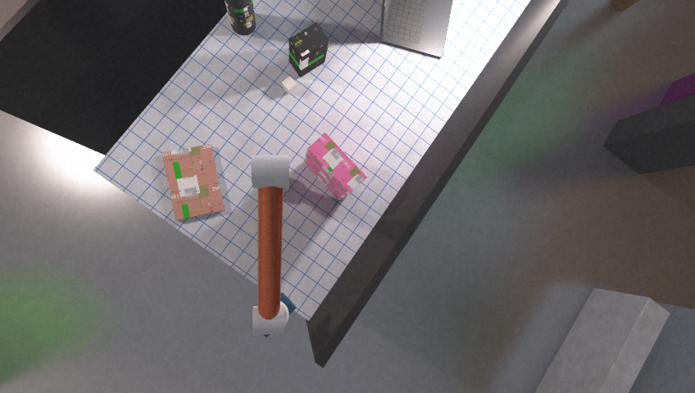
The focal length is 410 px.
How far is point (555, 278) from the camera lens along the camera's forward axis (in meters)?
2.210

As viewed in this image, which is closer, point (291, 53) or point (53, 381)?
point (291, 53)

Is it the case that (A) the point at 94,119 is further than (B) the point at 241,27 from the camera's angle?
Yes

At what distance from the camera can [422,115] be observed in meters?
1.323

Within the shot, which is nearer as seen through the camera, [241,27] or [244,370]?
[241,27]

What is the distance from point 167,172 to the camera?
1176mm

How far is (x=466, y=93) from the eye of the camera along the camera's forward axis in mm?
1339

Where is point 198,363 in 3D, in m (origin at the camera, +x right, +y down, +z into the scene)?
(-0.696, 0.784, 1.904)

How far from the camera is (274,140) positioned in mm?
1245

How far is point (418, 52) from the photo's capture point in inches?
52.65

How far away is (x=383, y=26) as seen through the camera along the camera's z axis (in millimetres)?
1227

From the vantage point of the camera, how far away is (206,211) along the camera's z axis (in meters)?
1.182

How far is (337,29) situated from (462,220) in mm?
1260

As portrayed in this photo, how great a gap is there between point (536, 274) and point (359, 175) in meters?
1.587

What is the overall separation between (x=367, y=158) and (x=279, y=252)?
62.1 cm

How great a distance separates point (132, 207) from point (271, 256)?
1.491m

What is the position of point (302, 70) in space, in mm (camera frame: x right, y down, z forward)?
(-136, -379, 1219)
